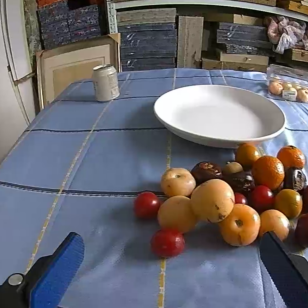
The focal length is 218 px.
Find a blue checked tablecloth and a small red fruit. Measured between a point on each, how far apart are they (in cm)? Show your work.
Blue checked tablecloth: pixel (87, 157), depth ≈ 34.2 cm
Small red fruit: pixel (167, 242), depth ≈ 20.0 cm
Offset in the image plane ≈ 16.4 cm
Depth offset = 34.2 − 20.0 = 14.2 cm
Distance = √(offset in the image plane² + depth offset²) = √(16.4² + 14.2²) = 21.7 cm
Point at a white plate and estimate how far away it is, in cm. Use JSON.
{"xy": [219, 115], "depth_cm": 43.2}
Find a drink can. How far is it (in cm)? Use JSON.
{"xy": [105, 82], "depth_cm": 48.2}
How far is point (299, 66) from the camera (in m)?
1.186
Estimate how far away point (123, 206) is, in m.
0.266
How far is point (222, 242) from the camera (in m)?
0.224
